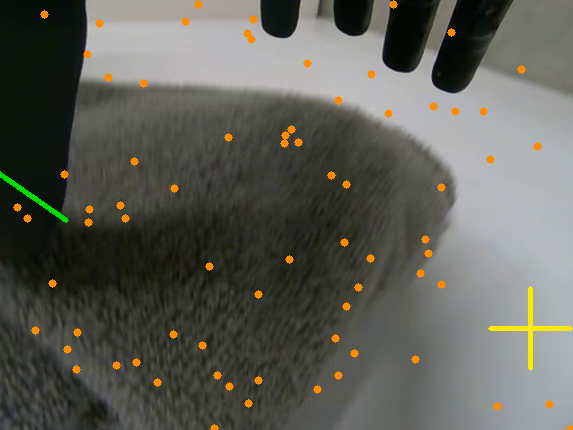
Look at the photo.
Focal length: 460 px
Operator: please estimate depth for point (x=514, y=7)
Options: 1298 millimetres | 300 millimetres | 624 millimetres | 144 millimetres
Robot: 624 millimetres
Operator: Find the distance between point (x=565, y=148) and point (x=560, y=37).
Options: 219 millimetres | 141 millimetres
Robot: 219 millimetres
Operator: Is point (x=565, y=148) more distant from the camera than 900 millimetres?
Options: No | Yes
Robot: No
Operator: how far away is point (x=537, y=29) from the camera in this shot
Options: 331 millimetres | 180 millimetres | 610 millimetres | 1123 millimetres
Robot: 610 millimetres
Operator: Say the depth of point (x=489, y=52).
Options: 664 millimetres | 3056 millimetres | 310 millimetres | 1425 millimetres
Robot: 664 millimetres
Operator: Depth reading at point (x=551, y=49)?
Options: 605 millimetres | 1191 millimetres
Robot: 605 millimetres
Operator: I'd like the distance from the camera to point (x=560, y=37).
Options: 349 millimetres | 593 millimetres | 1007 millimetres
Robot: 593 millimetres
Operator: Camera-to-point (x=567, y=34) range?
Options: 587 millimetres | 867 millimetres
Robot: 587 millimetres
